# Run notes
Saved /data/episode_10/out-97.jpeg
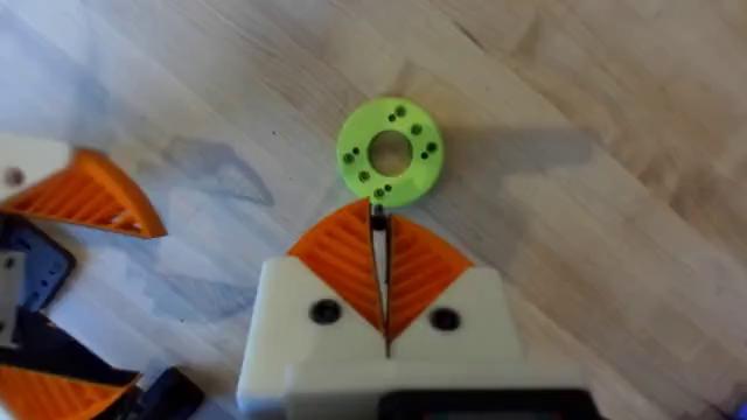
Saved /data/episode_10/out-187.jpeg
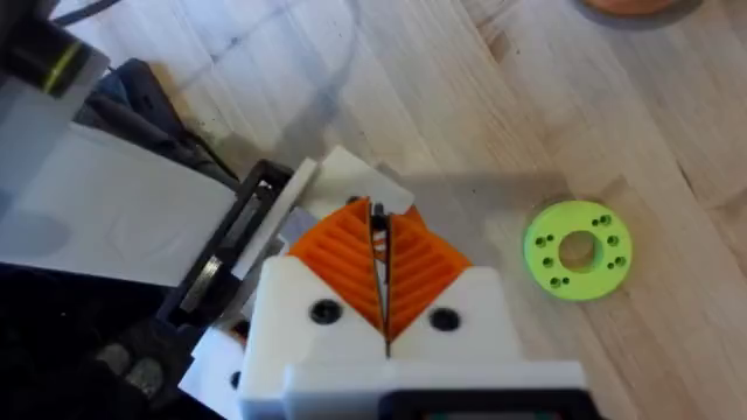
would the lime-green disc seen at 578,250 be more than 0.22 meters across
no
